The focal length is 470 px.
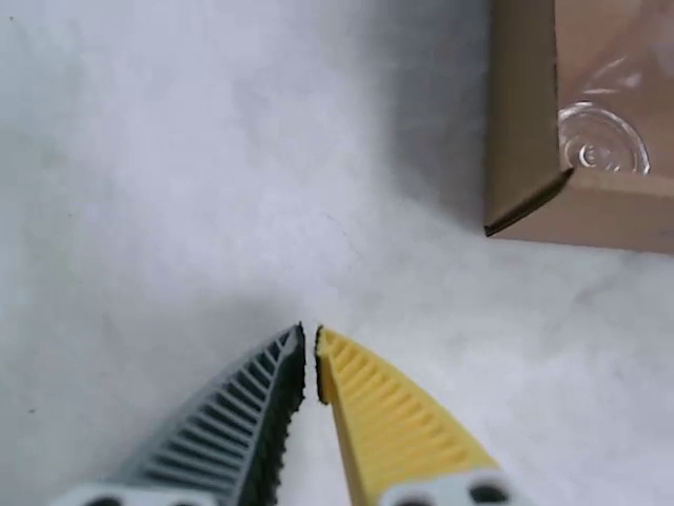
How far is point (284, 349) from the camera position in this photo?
119 mm

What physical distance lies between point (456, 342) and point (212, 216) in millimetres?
94

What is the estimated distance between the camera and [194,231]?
6.46 inches

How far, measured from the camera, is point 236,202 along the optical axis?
0.17 meters

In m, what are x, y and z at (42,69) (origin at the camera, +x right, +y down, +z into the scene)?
(-0.110, -0.069, 0.177)

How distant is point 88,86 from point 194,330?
9.9 cm

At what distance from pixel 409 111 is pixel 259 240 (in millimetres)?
72

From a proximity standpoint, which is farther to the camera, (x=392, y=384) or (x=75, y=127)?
(x=75, y=127)

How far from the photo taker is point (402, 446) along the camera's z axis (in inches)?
3.49

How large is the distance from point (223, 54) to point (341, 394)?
0.444 feet

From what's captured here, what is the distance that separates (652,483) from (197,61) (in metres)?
0.21

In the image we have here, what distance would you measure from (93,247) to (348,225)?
0.284ft

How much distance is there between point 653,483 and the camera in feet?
0.51

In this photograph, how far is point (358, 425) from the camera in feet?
0.31

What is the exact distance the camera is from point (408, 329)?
16.0 cm

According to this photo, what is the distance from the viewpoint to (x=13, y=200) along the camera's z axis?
0.17 m

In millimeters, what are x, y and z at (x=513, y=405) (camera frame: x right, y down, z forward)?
(58, 50, 158)

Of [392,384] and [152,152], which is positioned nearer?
[392,384]

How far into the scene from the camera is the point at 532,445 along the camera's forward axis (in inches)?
6.13

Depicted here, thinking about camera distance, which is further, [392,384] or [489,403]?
[489,403]

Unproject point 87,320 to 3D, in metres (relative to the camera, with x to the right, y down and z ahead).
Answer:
(-0.082, 0.022, 0.158)
